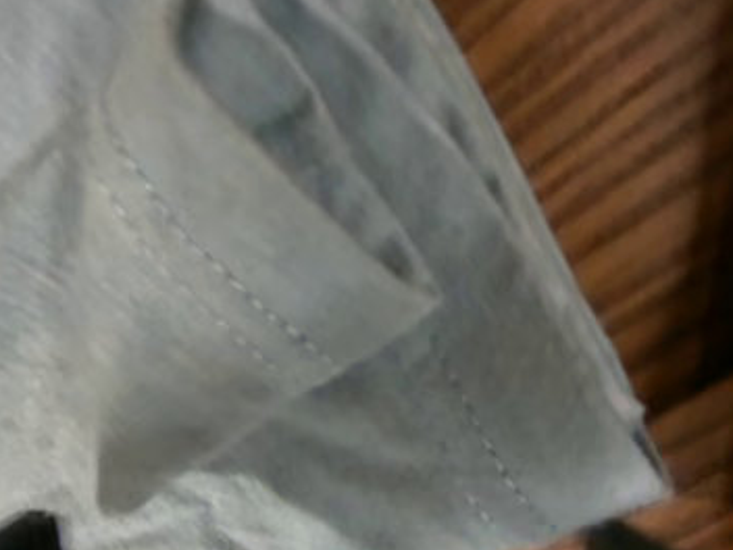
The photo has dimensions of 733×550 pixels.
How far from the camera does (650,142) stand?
8.8 centimetres

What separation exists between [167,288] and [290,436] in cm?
3.1

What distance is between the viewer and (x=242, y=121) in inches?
3.54

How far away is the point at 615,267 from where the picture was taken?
95mm

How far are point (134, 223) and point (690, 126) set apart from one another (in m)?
0.076

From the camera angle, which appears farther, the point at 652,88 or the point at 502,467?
the point at 502,467

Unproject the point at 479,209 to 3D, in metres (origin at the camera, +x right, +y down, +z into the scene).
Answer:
(0.015, -0.009, 0.092)

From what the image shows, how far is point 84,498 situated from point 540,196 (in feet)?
0.308

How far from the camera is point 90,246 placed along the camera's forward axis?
0.327ft

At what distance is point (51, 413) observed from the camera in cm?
11.2

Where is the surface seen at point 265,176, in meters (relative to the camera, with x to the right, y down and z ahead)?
(-0.014, -0.014, 0.092)

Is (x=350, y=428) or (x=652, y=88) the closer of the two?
(x=652, y=88)

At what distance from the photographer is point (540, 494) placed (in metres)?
0.108

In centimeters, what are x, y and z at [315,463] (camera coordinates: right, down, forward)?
(-0.8, 3.1, 11.0)

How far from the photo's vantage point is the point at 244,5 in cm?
8.4

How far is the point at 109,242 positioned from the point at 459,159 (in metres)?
0.052

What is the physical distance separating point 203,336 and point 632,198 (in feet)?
0.209

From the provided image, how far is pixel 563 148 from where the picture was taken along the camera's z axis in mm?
90

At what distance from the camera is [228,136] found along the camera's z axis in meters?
0.091

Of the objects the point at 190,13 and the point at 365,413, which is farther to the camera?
the point at 365,413

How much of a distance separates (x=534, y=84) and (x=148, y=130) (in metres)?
0.051
